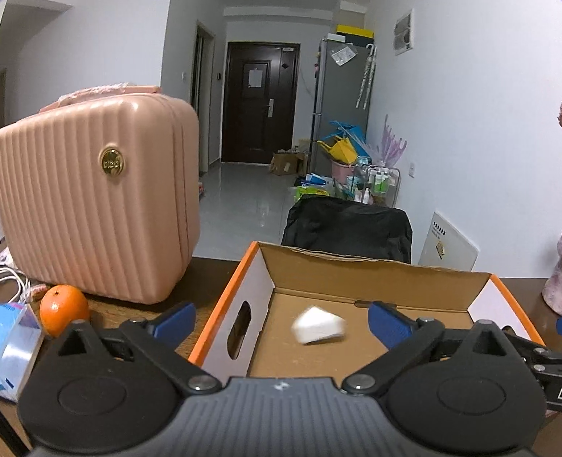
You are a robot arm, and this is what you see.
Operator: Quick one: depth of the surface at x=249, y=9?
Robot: 317.2 cm
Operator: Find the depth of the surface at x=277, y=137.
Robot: 438.1 cm
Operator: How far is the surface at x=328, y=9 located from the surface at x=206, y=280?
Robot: 445.4 cm
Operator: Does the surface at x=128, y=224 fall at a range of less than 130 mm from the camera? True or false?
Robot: False
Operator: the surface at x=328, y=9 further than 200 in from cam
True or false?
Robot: False
